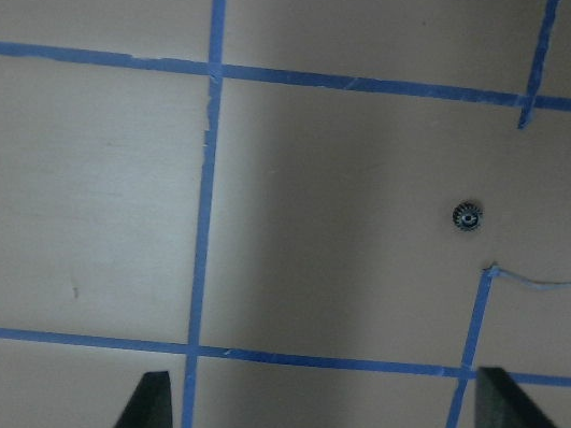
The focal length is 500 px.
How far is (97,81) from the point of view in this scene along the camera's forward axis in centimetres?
37.4

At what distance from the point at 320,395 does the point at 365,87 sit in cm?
27.2

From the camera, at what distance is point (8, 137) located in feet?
1.264

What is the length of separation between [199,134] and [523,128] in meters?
0.253

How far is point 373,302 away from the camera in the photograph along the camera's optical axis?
1.409ft

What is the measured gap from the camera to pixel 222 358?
1.452 feet

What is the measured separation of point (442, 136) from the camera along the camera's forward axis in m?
0.390

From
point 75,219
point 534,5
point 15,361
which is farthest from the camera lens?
point 15,361

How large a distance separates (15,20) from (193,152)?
6.29 inches

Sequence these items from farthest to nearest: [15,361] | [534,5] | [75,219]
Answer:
[15,361]
[75,219]
[534,5]

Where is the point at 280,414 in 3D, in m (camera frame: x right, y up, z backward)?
(-0.005, -0.183, -0.460)

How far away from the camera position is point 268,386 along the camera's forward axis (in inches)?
17.76

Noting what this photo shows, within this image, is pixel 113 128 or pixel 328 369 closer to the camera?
pixel 113 128

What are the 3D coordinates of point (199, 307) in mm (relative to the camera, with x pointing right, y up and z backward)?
(-74, -79, -428)

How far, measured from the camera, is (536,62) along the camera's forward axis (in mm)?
376

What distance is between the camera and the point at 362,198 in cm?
40.3

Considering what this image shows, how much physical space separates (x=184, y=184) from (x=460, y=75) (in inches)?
9.05

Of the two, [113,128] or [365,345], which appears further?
[365,345]

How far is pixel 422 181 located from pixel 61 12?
302 millimetres

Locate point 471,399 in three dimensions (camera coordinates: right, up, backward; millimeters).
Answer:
(169, -168, -458)

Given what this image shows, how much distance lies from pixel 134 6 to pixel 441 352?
1.240 ft

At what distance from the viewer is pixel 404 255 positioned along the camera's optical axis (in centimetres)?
41.8

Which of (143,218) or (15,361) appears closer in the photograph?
(143,218)
